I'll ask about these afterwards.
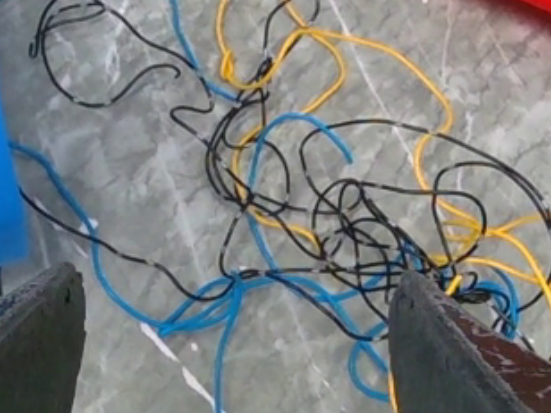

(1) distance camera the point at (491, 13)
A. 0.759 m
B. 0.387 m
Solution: B. 0.387 m
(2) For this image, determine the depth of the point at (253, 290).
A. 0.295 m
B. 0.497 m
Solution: A. 0.295 m
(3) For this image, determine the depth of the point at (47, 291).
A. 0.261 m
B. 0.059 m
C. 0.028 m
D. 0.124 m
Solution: D. 0.124 m
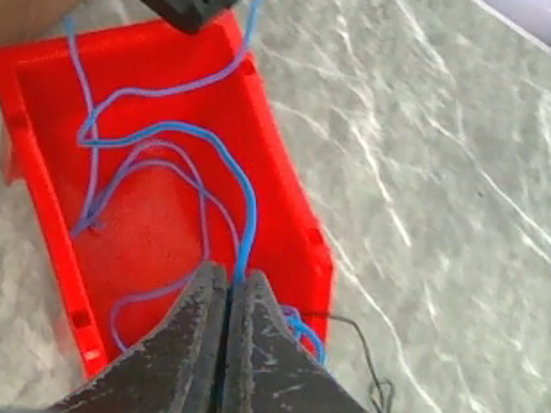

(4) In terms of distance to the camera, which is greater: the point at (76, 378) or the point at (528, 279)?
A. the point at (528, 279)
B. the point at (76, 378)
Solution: A. the point at (528, 279)
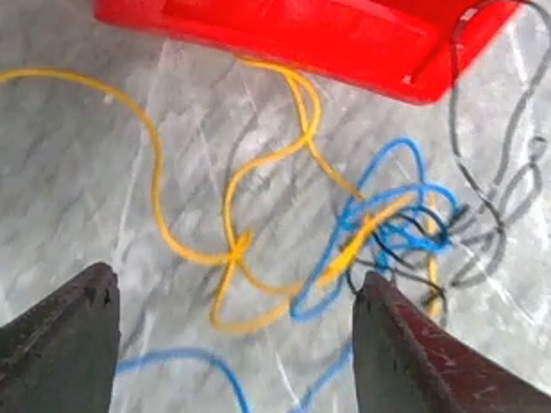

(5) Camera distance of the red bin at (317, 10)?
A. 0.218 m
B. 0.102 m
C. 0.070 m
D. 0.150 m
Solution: A. 0.218 m
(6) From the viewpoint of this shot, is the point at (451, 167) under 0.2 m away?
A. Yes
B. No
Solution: B. No
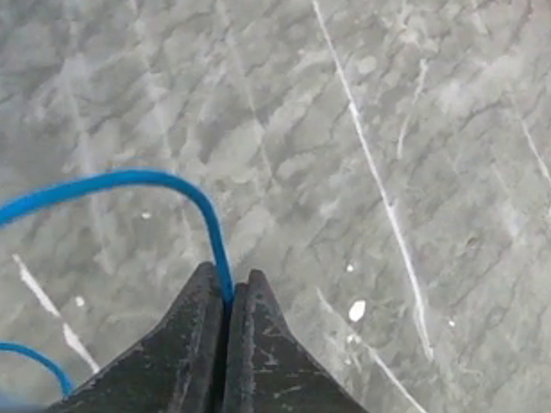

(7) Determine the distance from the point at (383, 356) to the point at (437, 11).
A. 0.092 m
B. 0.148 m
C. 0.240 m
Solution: B. 0.148 m
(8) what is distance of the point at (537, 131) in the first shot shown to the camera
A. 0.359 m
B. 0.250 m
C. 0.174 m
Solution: A. 0.359 m
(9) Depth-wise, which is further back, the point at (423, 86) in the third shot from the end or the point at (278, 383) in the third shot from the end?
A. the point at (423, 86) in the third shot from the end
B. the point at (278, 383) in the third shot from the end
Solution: A. the point at (423, 86) in the third shot from the end
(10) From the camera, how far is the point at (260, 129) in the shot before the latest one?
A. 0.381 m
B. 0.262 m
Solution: B. 0.262 m
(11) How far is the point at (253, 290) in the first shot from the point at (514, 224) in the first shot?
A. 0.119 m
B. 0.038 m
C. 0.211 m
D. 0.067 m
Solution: A. 0.119 m
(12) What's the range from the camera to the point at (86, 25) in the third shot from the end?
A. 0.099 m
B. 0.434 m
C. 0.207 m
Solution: B. 0.434 m
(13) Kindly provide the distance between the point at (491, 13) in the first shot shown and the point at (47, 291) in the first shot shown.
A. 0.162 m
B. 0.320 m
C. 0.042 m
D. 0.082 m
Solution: B. 0.320 m
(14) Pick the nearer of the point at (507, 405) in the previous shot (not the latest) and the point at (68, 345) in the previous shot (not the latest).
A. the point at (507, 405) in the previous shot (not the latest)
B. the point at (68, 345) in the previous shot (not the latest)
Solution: A. the point at (507, 405) in the previous shot (not the latest)
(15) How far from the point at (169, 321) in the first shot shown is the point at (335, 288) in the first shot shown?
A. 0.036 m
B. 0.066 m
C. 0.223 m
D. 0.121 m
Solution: B. 0.066 m
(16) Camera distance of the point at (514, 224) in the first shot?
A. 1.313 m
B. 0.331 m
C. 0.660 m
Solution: B. 0.331 m
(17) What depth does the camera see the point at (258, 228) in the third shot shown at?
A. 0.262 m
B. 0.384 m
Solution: A. 0.262 m
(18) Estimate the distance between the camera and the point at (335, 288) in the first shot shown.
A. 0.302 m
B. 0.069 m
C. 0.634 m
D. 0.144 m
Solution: A. 0.302 m
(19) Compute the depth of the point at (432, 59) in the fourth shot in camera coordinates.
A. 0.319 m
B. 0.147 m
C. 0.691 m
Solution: A. 0.319 m
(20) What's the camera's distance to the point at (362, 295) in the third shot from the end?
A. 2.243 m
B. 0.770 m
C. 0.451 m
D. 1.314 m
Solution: C. 0.451 m
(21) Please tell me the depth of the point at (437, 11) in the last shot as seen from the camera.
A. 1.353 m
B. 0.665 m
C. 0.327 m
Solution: C. 0.327 m
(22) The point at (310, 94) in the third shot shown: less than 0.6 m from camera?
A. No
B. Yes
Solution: B. Yes
